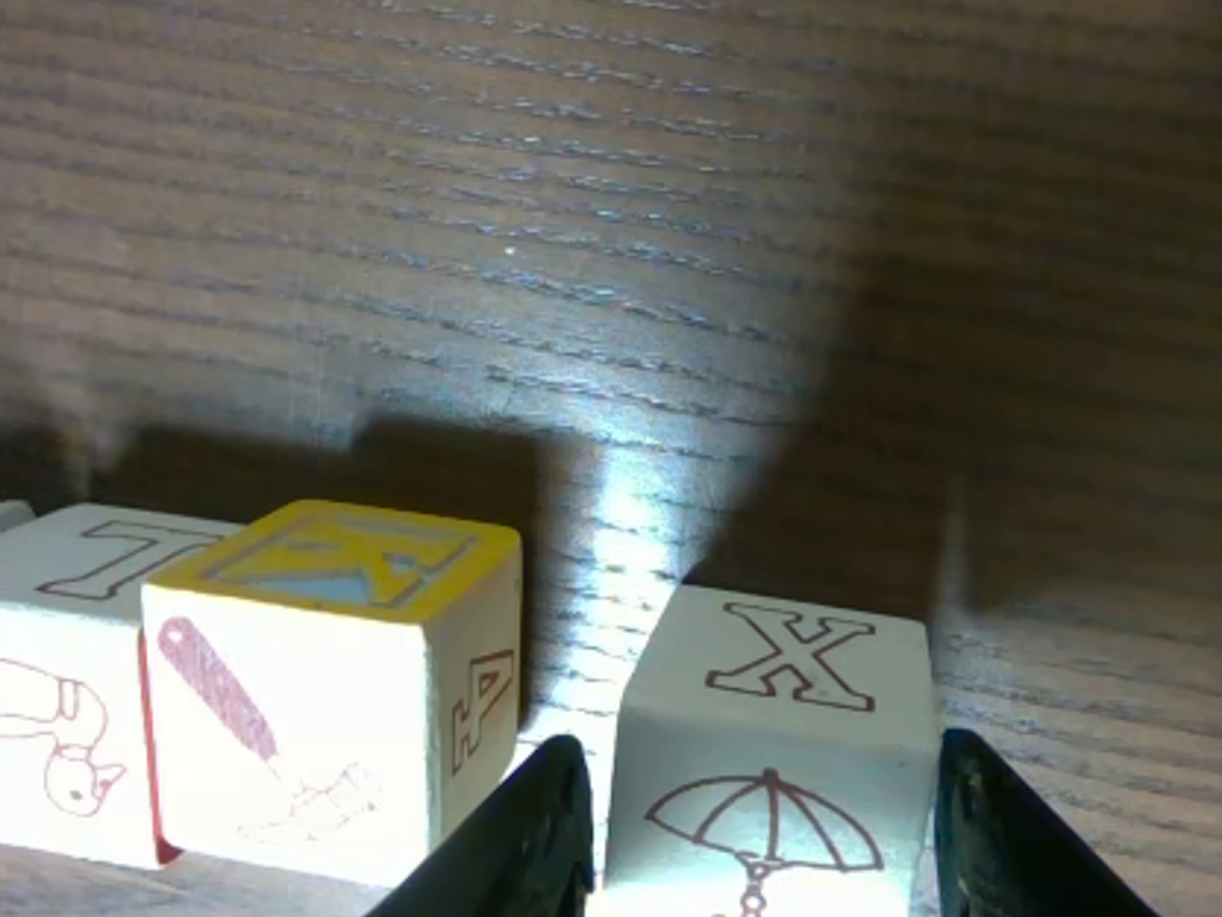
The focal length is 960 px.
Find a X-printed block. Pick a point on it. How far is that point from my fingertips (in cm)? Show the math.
Where the fingertips would meet: at (747, 819), depth ≈ 9.5 cm
X-printed block: at (779, 721), depth ≈ 8.6 cm
Forward = object depth − fingertip depth = 8.6 − 9.5 = -0.9 cm
Right of the fingertips ≈ 0.3 cm
Down from the fingertips ≈ -1.2 cm
Total distance = √(forward² + right² + down²) = √((-0.9)² + 0.3² + (-1.2)²) = 1.5 cm
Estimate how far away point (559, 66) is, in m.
0.103
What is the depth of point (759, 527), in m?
0.114
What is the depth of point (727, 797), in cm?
8.6
